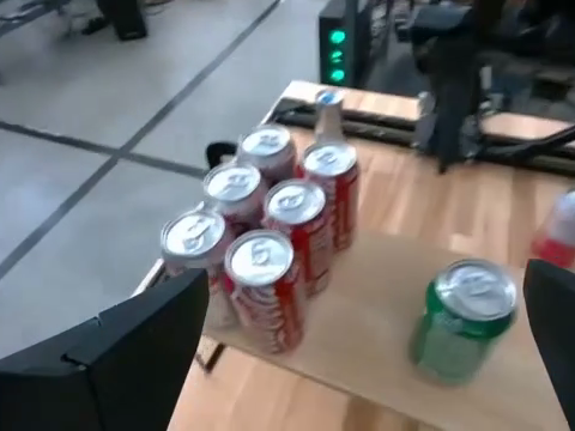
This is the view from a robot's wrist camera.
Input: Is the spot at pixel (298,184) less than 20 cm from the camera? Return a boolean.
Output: False
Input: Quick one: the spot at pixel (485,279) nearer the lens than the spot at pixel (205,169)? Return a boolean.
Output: True
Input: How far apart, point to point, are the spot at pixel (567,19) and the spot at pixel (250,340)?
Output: Around 36.1 cm.
